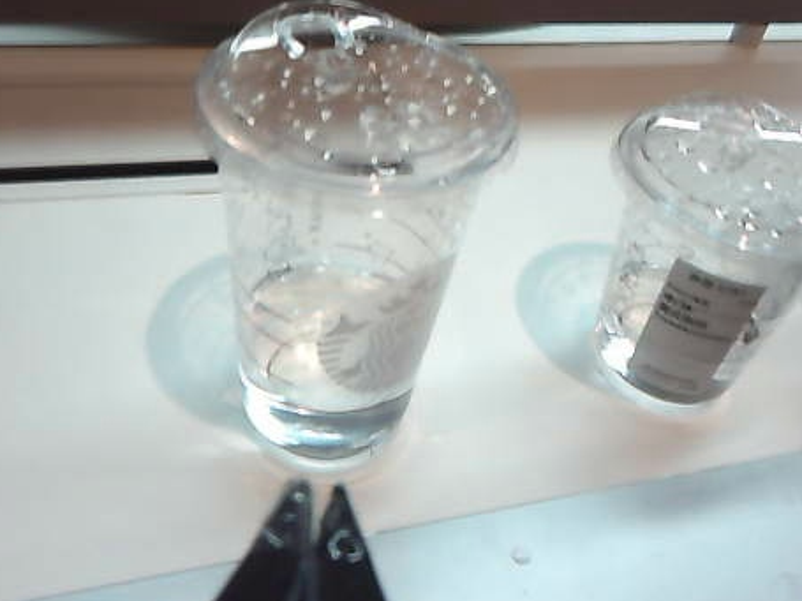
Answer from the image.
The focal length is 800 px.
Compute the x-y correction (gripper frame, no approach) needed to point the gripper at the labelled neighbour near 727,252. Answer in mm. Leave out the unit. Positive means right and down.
[121, 73]

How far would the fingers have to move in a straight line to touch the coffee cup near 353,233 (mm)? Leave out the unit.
128

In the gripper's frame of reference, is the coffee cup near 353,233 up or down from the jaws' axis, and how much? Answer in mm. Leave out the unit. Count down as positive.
37

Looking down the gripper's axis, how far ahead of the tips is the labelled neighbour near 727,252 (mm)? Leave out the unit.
169

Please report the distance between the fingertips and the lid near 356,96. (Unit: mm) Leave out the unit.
151

